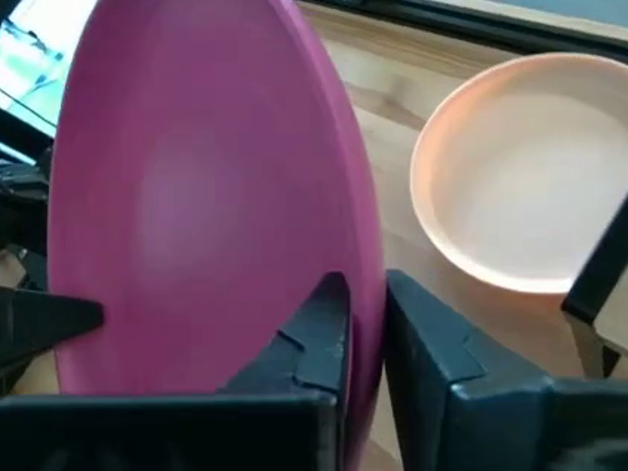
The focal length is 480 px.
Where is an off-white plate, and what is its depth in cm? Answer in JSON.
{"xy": [538, 141], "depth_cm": 36.7}
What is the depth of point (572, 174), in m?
0.347
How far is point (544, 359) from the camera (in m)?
0.310
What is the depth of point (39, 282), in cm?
52.5
